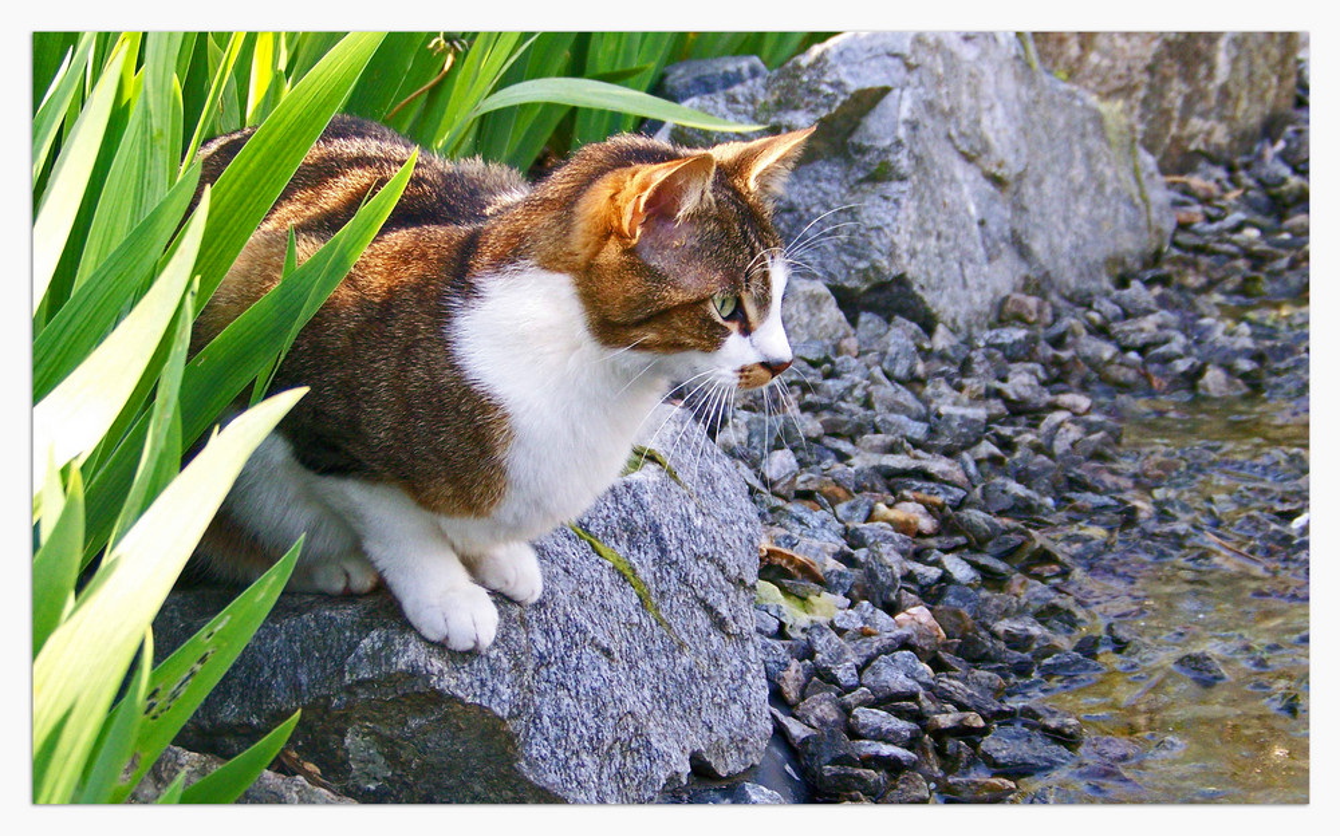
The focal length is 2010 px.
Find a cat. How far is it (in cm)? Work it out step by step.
Pixel: (487, 353)
Edge pixels: (197, 556), (808, 133)
Span in the image = √((808 - 197)² + (556 - 133)²) = 743 px
Actual span ≈ 38.8 cm
Depth = focal length × actual span / span in the image = 2010 × 38.8 / 743 = 105.0 cm
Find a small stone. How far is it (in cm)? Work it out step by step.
Pixel: (1023, 752)
Edge pixels: (981, 746), (1074, 757)
Span in the image = √((1074 - 981)² + (757 - 746)²) = 94 px
Actual span ≈ 5.3 cm
Depth = focal length × actual span / span in the image = 2010 × 5.3 / 94 = 113.3 cm
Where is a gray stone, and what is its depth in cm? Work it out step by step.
Pixel: (535, 674)
Edge pixels: (181, 738), (749, 620)
Span in the image = √((749 - 181)² + (738 - 620)²) = 580 px
Actual span ≈ 31.7 cm
Depth = focal length × actual span / span in the image = 2010 × 31.7 / 580 = 109.9 cm
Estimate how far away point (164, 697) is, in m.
0.89
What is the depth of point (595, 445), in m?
1.04
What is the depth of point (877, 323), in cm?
164.6
